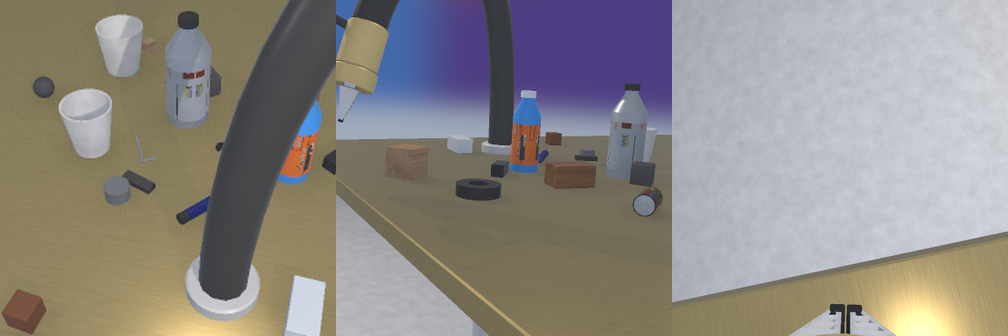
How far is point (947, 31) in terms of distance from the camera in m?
1.208

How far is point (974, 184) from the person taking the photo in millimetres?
1096

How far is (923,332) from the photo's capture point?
0.213m

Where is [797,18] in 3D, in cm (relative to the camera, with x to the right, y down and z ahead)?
(-20.9, -74.5, 138.0)

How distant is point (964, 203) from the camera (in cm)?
109.4

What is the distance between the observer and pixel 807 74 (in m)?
1.327

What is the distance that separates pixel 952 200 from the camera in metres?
1.106

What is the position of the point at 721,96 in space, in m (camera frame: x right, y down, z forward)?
(-0.604, -0.364, 1.415)

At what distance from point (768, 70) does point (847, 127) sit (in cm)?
50.8

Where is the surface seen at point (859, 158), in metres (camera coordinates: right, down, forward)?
(0.088, -0.042, 1.215)

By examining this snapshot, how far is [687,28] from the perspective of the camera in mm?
1522

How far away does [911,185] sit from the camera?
3.772 ft

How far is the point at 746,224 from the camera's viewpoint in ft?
4.232

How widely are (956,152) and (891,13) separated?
2.347 ft

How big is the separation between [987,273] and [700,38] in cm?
173.1

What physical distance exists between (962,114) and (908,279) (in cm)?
108.2
